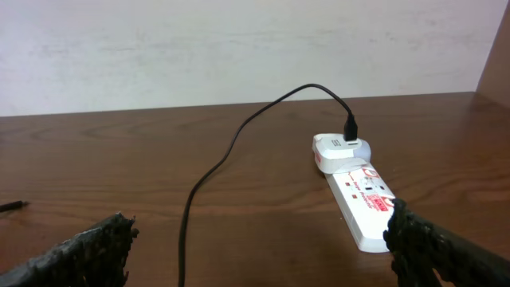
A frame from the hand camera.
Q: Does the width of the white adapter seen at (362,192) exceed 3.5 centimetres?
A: yes
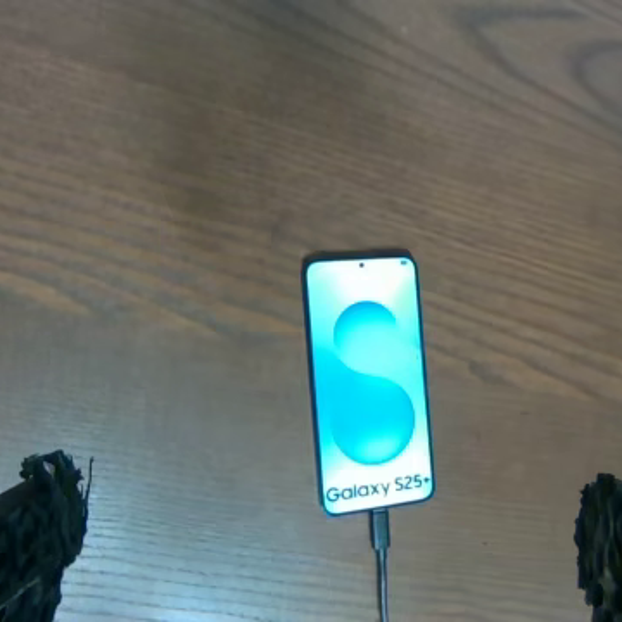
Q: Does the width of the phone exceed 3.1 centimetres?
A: yes
